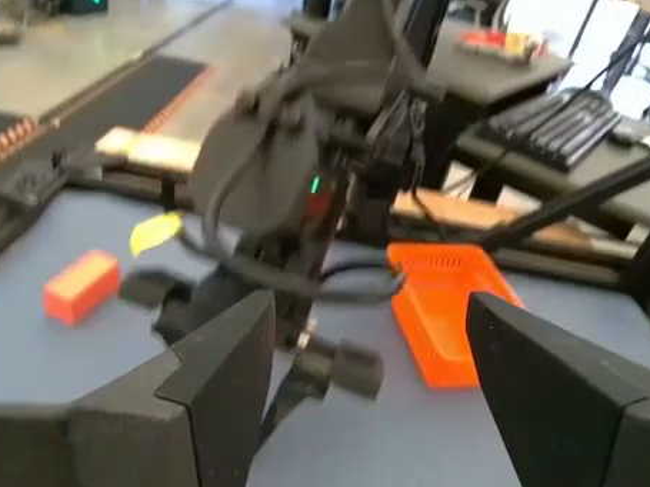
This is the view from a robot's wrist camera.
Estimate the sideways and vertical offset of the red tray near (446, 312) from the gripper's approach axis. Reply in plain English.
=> Move the gripper 0.117 meters right and 0.190 meters down.
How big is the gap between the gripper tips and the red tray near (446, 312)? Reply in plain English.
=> 0.411 meters.
